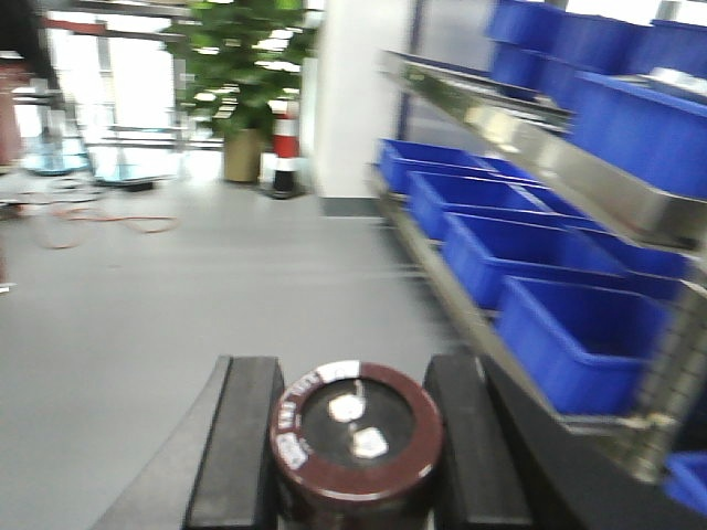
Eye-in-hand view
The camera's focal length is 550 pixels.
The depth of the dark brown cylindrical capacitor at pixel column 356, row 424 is 10 cm.
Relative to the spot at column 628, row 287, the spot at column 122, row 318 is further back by 42 cm.
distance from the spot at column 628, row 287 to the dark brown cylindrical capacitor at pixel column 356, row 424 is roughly 167 cm
